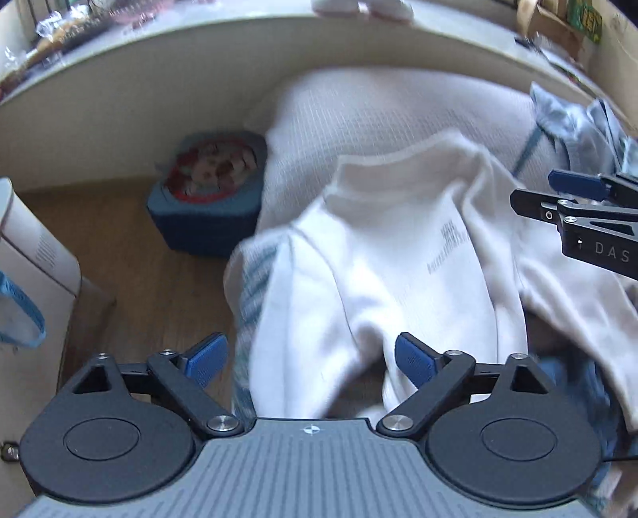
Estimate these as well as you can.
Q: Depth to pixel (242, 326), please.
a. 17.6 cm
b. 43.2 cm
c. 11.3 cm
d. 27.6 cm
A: d
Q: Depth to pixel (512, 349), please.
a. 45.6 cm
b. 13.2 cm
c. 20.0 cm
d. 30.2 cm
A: c
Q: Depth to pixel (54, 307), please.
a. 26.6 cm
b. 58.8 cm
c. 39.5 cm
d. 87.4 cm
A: c
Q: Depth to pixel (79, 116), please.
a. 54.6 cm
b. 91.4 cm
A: a
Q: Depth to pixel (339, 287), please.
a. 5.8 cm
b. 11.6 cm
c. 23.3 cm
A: c
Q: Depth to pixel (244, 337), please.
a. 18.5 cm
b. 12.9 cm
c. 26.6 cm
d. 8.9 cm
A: c
